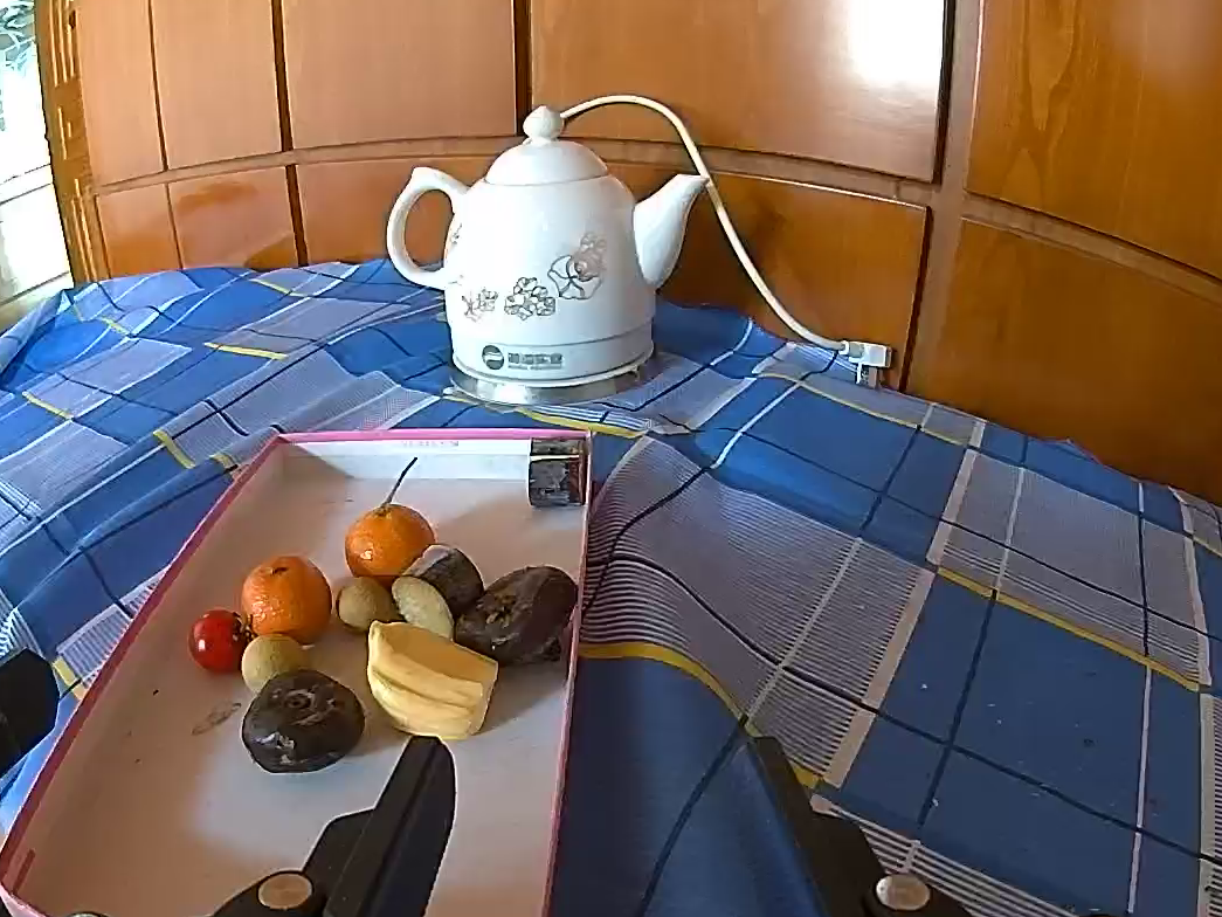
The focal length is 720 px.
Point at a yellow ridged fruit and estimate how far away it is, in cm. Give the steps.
Pixel: (429, 680)
Edges: (366, 664), (489, 705)
Span in pixels = √((489 − 366)² + (705 − 664)²) = 130 px
True span ≈ 4.5 cm
Depth = focal length × true span / span in pixels = 720 × 4.5 / 130 = 24.9 cm
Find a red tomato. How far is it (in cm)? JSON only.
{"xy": [218, 639], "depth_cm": 26.4}
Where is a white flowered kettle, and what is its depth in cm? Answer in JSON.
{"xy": [550, 270], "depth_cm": 42.0}
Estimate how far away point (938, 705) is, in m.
0.270
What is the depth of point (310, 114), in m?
0.692
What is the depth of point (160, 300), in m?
0.733
